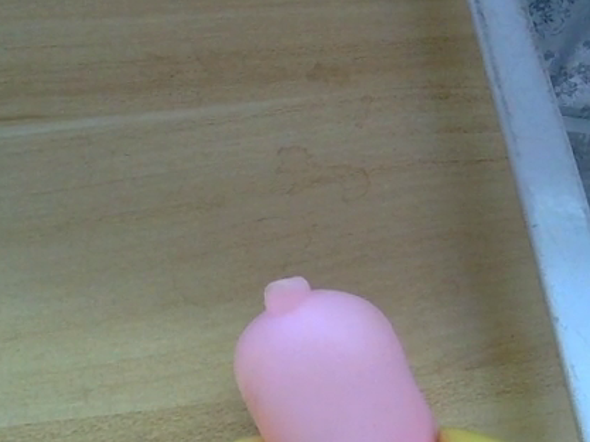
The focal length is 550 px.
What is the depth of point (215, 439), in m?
0.108
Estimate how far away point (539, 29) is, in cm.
46.2
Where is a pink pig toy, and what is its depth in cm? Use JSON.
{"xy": [336, 401], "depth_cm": 7.6}
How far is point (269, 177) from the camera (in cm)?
13.0
